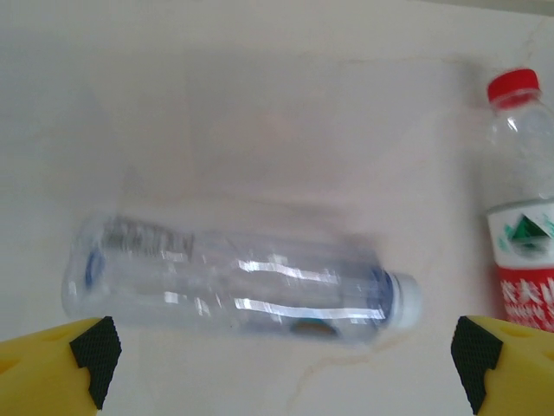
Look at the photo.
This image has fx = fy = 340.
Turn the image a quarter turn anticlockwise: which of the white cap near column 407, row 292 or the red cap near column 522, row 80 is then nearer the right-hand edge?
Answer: the white cap
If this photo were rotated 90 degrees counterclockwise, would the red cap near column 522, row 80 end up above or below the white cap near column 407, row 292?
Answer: above
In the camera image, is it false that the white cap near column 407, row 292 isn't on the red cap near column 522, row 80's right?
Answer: no
